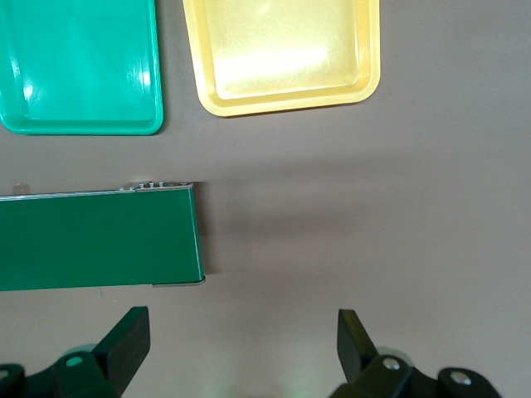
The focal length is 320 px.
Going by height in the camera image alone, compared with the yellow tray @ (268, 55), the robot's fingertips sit lower.
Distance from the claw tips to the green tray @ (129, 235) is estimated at 37.6 cm.
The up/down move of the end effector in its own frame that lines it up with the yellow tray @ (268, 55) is 23.7 cm up.
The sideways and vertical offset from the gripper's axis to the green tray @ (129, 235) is 19.5 cm left and 3.1 cm down.
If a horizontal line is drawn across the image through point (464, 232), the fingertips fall below it.
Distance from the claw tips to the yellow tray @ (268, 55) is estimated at 41.7 cm.
